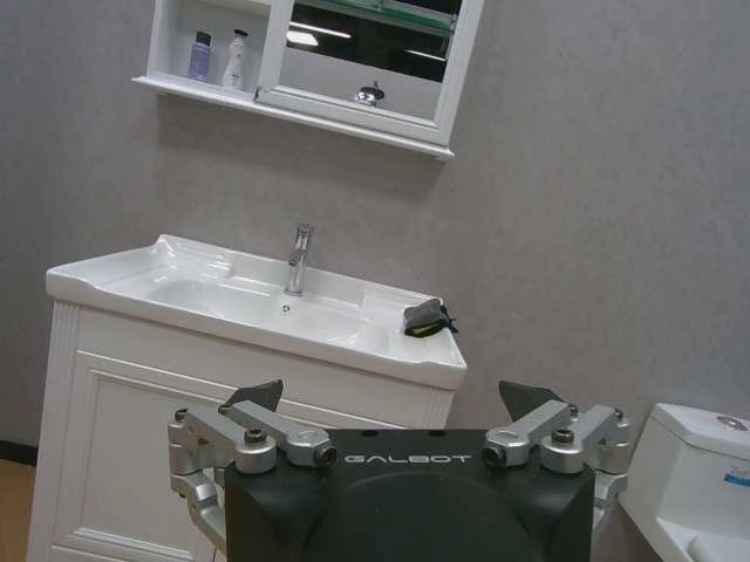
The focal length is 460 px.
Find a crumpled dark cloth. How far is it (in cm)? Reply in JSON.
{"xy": [424, 317], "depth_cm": 110.4}
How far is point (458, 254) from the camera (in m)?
1.236
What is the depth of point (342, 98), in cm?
109.8
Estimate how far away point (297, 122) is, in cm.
108.2
